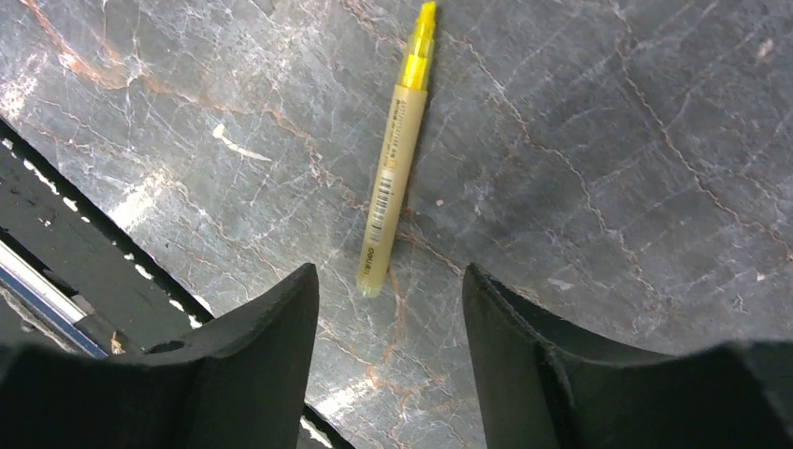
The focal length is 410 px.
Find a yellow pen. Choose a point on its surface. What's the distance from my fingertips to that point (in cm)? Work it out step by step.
Where the fingertips would meet: at (390, 271), depth ≈ 15.0 cm
Yellow pen: at (409, 98), depth ≈ 13.1 cm
Forward = object depth - fingertip depth = 13.1 - 15.0 = -1.9 cm
Right of the fingertips ≈ 0.6 cm
Down from the fingertips ≈ -5.8 cm
Straight-line distance = √(forward² + right² + down²) = √((-1.9)² + 0.6² + (-5.8)²) = 6.1 cm
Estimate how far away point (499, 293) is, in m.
0.110
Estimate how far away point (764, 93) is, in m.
0.124
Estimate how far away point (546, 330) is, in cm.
8.5
